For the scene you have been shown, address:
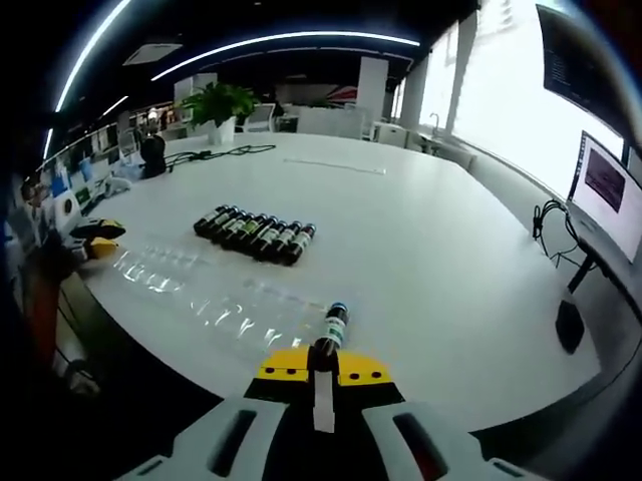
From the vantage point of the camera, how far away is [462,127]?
5.375ft

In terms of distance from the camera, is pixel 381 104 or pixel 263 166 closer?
pixel 263 166

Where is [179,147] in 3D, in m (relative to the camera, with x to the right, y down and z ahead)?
(-0.831, -0.543, 0.846)

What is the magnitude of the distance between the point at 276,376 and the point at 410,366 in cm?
12.9

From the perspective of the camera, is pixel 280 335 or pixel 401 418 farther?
pixel 280 335

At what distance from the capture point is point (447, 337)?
0.568 ft

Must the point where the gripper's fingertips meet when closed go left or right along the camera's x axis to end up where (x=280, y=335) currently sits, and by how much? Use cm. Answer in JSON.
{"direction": "left", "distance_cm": 5.5}

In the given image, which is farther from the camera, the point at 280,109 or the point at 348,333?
the point at 280,109

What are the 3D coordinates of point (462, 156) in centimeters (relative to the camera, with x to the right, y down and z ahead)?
(115.3, -78.5, 146.7)

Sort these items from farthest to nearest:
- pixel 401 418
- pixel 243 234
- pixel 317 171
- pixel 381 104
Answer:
pixel 381 104 → pixel 317 171 → pixel 243 234 → pixel 401 418

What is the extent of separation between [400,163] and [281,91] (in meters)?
5.732

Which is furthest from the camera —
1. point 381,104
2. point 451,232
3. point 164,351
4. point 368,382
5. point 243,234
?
point 381,104

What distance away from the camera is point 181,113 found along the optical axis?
3.273 metres

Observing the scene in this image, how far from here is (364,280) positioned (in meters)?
0.231

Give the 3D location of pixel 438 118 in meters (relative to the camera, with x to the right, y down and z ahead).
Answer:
(1.409, -1.670, 2.130)

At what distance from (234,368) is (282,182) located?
1.262ft

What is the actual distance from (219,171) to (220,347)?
495mm

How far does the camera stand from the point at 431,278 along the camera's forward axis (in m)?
0.240

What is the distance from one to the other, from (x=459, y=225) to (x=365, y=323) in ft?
0.999

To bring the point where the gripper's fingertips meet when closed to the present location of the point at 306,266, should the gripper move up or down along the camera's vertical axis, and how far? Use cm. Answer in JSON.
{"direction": "up", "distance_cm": 3.3}

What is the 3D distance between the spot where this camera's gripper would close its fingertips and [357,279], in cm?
10.7

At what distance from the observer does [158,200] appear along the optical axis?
35.2 centimetres

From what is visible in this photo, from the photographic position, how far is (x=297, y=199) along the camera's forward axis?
1.234 ft

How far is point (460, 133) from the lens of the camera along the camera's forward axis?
1.686m

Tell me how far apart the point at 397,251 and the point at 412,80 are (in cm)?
548.5

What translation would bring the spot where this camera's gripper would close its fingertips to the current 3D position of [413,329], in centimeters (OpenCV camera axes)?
(6.9, 2.4, 5.4)

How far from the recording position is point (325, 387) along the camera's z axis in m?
0.135
